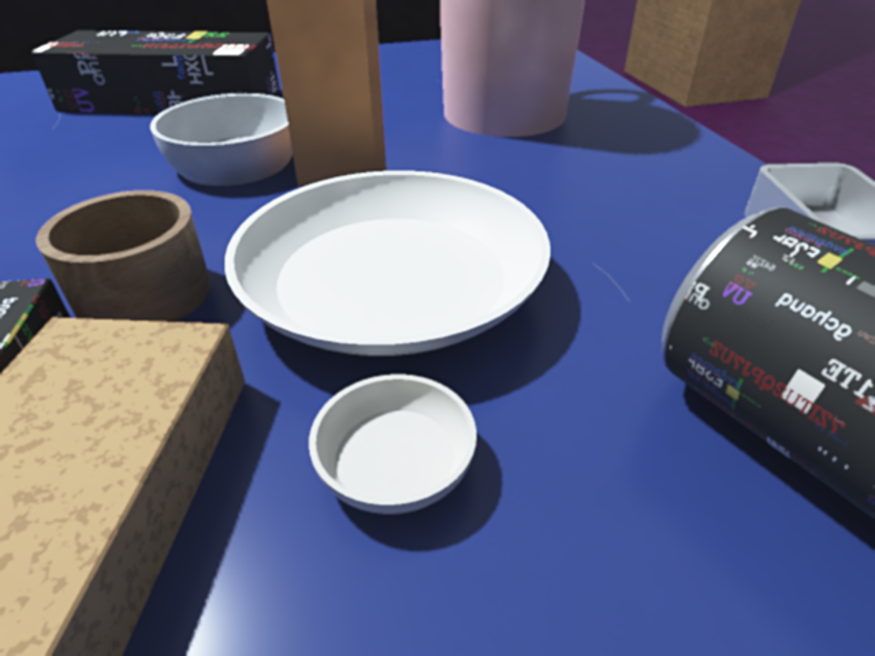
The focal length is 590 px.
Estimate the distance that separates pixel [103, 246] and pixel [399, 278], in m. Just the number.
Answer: 0.134
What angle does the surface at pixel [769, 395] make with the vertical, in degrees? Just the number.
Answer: 1
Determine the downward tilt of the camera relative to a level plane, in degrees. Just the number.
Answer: 40
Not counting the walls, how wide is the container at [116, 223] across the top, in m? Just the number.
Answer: 0.049
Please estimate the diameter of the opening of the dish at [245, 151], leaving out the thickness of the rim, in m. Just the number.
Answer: 0.079
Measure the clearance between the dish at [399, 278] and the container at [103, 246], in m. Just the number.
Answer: 0.014
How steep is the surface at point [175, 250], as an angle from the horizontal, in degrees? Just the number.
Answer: 89
